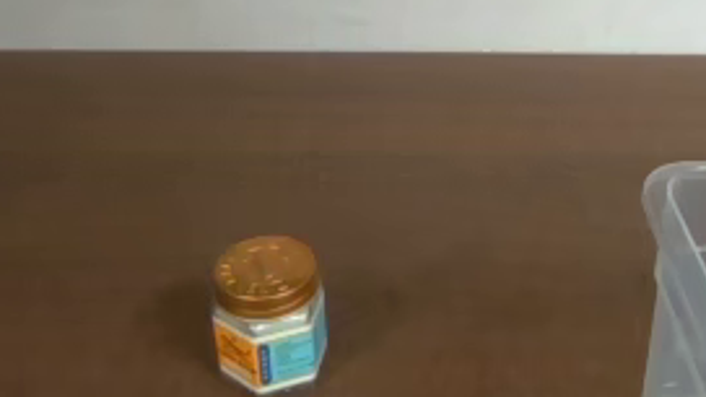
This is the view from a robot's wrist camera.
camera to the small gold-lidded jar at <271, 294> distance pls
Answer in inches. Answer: About 12.6 in.
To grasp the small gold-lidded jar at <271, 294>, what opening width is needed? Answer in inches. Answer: It measures about 1.7 in.
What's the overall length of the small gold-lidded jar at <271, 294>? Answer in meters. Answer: 0.061 m.
